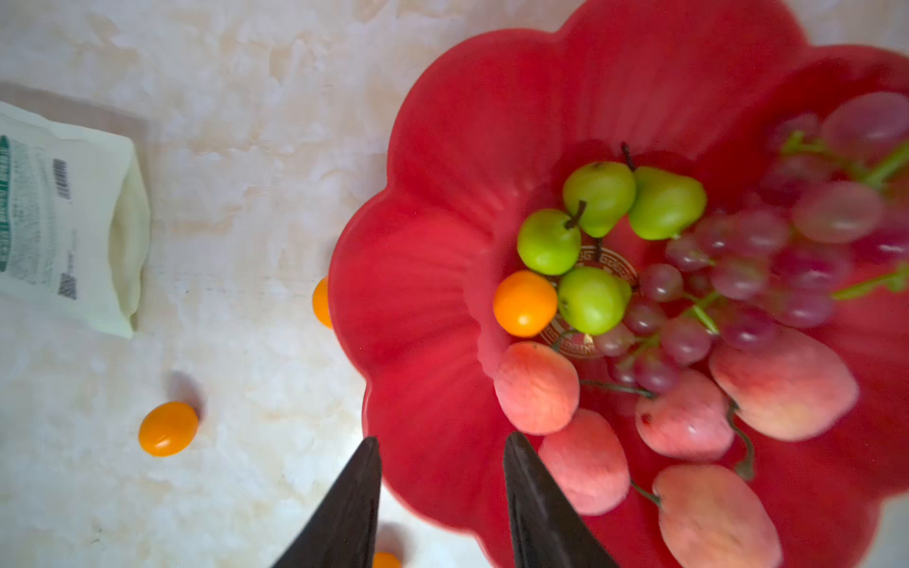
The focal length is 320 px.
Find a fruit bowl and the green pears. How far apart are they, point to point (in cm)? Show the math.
Fruit bowl: pixel (443, 147), depth ≈ 14.5 cm
Green pears: pixel (592, 299), depth ≈ 15.0 cm
Gap across the image ≈ 9.6 cm
Depth gap = 15.0 − 14.5 = 0.5 cm
Distance = √(gap across the image² + depth gap²) = √(9.6² + 0.5²) = 9.6 cm
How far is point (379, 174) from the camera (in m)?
0.19
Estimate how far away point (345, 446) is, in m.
0.22
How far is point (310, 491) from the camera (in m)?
0.23
